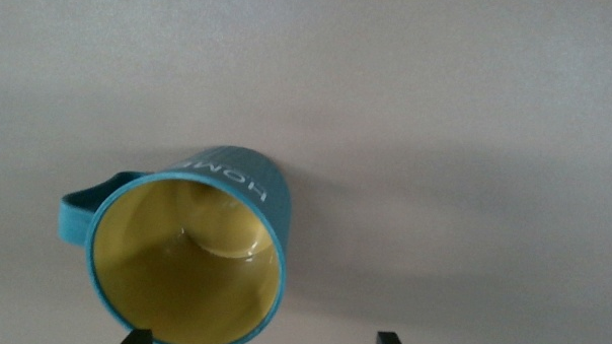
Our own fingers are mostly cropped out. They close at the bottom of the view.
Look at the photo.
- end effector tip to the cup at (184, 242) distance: 11.3 cm.
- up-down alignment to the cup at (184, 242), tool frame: 2.1 cm up.
